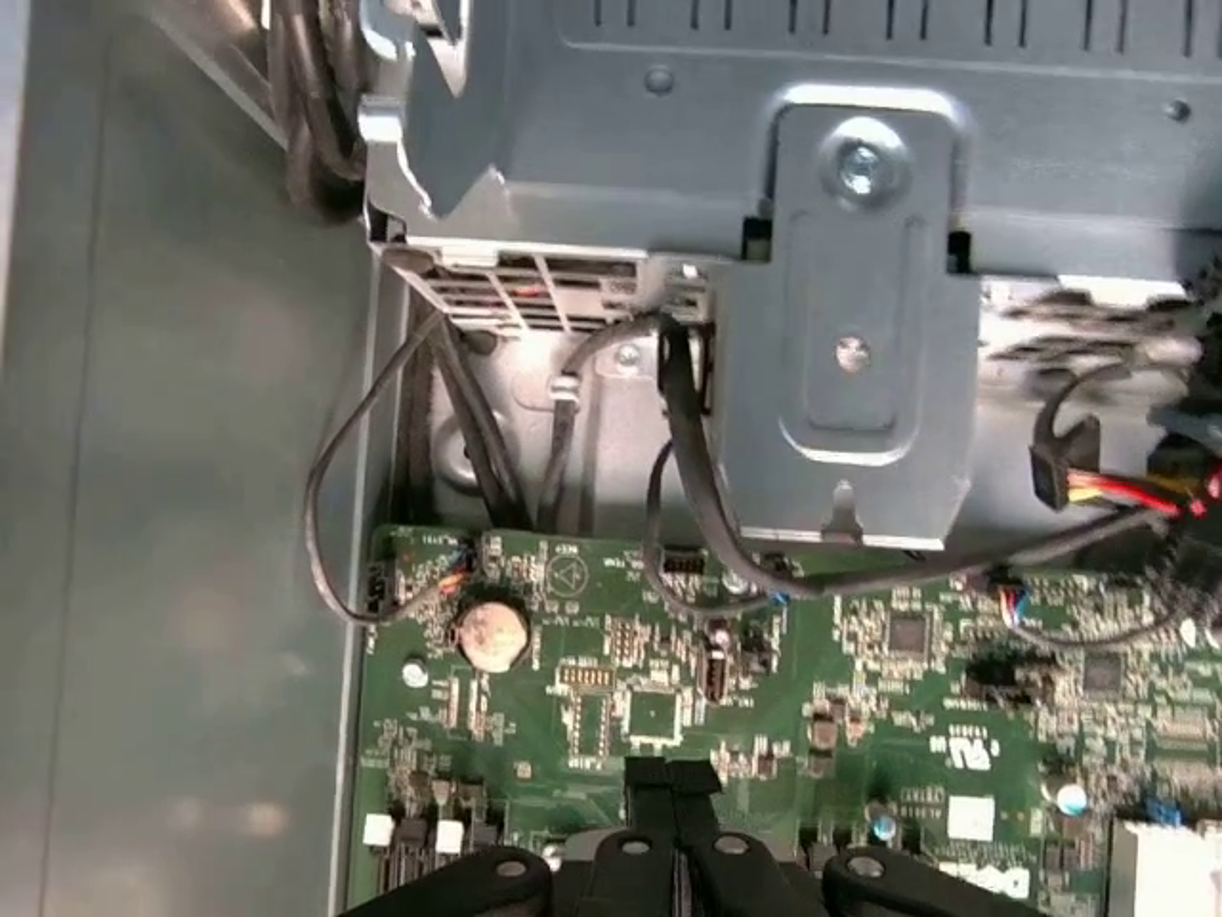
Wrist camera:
how far between the dull grey metal bracket at (846, 335) and the green circuit board at (837, 711)
Answer in mm. No need to be exact.

127

Out of the dull grey metal bracket at (846, 335) and the green circuit board, which is closer in?

dull grey metal bracket

Could you tell me the width of the dull grey metal bracket at (846, 335) in mm? No need to be exact.

49

How long is the dull grey metal bracket at (846, 335) in mm? No need to be exact.

82

